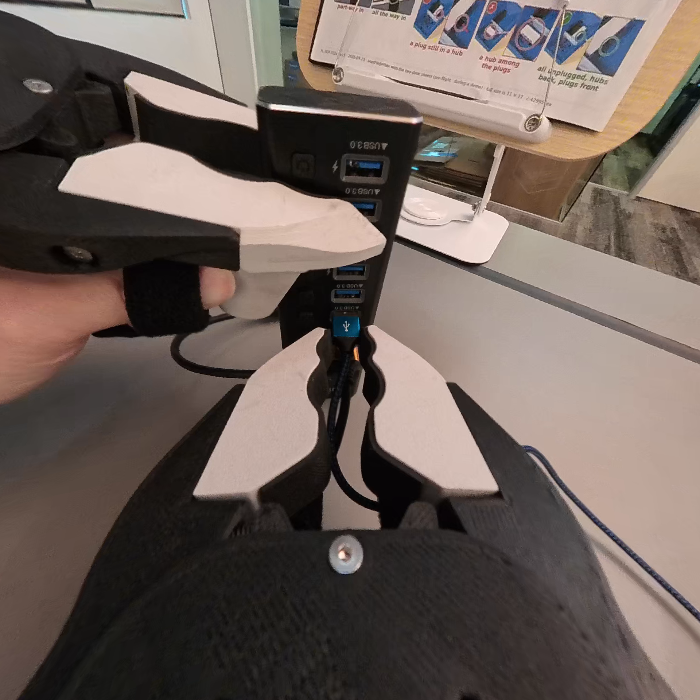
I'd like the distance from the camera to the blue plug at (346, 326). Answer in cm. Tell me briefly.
The depth is 13.6 centimeters.
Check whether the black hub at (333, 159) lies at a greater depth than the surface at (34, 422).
No.
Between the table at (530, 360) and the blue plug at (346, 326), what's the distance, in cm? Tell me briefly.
~20.3 centimeters
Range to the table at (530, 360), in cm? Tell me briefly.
It's about 25.9 centimeters away.
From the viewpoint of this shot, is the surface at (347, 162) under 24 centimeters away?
Yes.
